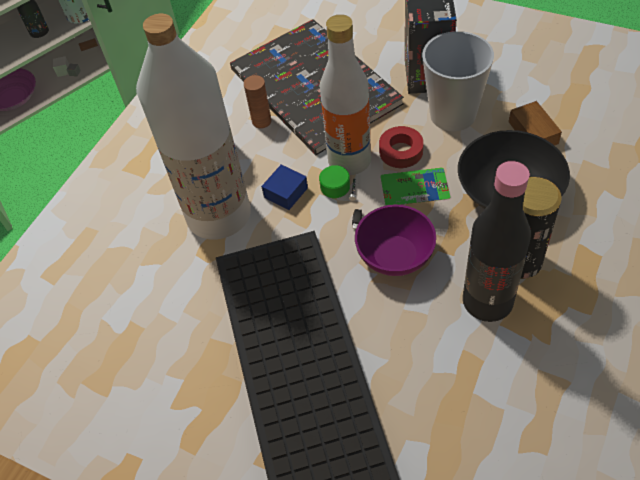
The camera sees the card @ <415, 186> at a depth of 99.5 cm.
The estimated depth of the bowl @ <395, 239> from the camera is 94.4 cm.
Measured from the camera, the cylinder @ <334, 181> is 98.2 cm away.
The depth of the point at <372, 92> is 108.4 cm.
